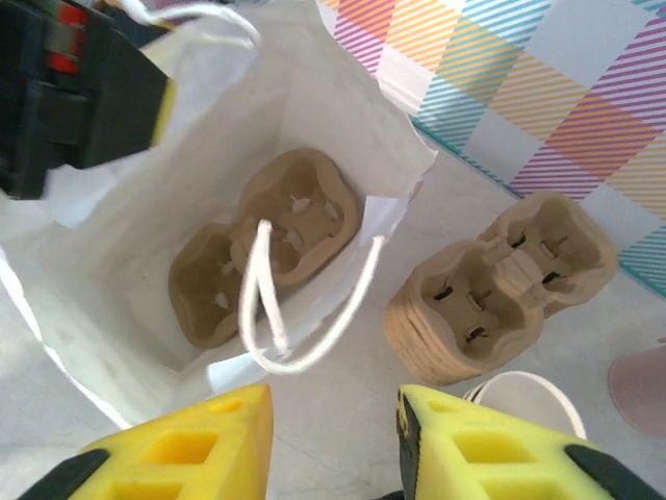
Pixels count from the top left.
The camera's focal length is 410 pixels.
From the image, estimate how long the brown cup carrier at pixel (472, 306) really is. A rough figure will do. Use a full sentence.
Answer:
In real life, the brown cup carrier at pixel (472, 306) is about 23 centimetres long.
Let me know whether the brown cup carrier at pixel (472, 306) exceeds 5 centimetres in width. (Y/N)
Answer:
Y.
